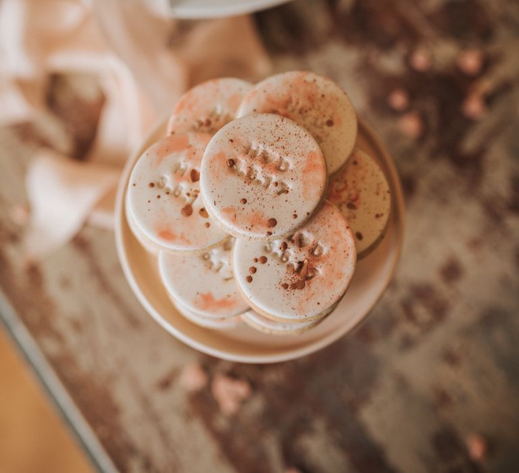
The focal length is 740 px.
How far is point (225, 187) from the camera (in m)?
0.339
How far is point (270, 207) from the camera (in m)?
0.338
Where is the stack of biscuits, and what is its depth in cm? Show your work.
Location: (259, 203)
Endpoints: (217, 329), (302, 71)
Span in the image = √((302 − 217)² + (329 − 71)²) = 272 px
Physical span ≈ 13.0 cm
Distance from the camera = focal length × physical span ÷ span in the image = 740 × 13.0 ÷ 272 = 35.4 cm
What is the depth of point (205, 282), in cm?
37.0
